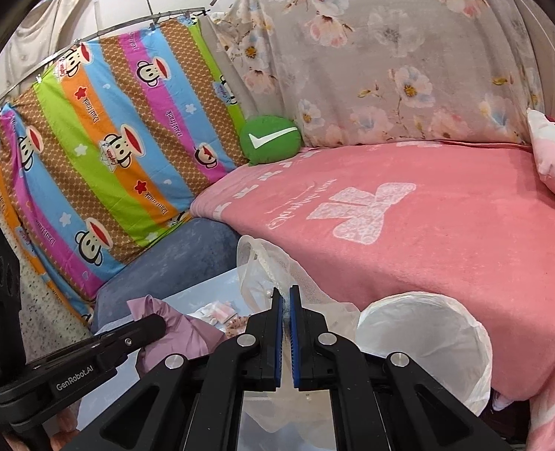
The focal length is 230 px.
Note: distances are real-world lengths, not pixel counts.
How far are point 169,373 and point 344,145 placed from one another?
1.219 metres

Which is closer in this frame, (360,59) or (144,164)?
(360,59)

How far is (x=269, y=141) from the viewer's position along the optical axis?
1.237 metres

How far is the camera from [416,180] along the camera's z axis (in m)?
0.541

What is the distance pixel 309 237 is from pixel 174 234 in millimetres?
820

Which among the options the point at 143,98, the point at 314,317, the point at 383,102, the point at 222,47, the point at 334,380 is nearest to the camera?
the point at 334,380

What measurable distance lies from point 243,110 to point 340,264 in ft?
3.872

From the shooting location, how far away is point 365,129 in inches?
36.72

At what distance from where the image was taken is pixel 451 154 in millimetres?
584

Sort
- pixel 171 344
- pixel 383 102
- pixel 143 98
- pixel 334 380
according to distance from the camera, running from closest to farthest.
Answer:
pixel 334 380, pixel 171 344, pixel 383 102, pixel 143 98

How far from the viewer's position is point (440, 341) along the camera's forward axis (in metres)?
0.294

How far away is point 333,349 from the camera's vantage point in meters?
0.071

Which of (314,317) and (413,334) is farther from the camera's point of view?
(413,334)

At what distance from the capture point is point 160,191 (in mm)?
1028

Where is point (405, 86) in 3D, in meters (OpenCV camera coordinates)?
(0.468, -0.533, 0.649)

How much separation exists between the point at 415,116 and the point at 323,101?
447mm

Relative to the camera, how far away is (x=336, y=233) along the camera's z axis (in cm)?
48.7

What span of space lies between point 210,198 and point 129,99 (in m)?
0.670

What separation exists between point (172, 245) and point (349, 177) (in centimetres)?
79.5

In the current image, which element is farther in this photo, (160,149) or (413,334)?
(160,149)

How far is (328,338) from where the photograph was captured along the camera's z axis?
7.7 centimetres

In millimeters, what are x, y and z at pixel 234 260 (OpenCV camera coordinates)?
(-177, 145, 941)

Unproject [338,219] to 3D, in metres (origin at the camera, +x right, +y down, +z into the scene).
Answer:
(0.143, -0.014, 0.524)
